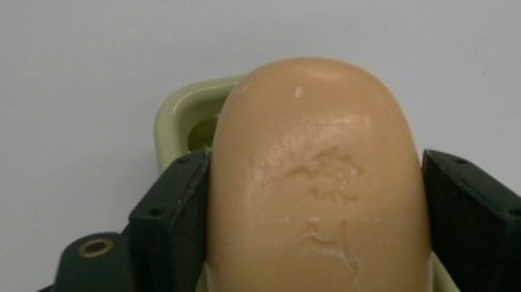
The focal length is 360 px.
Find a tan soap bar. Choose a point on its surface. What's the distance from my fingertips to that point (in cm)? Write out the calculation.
Where the fingertips would meet: at (309, 179), depth ≈ 11.4 cm
Tan soap bar: at (319, 247), depth ≈ 7.6 cm
Forward = object depth − fingertip depth = 7.6 − 11.4 = -3.8 cm
Right of the fingertips ≈ -0.1 cm
Down from the fingertips ≈ 1.2 cm
Total distance = √(forward² + right² + down²) = √((-3.8)² + (-0.1)² + 1.2²) = 4.0 cm
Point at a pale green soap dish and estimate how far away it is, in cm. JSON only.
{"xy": [184, 129], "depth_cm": 13.6}
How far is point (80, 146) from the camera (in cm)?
15.7
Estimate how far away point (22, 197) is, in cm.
14.5
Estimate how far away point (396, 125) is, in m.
0.092
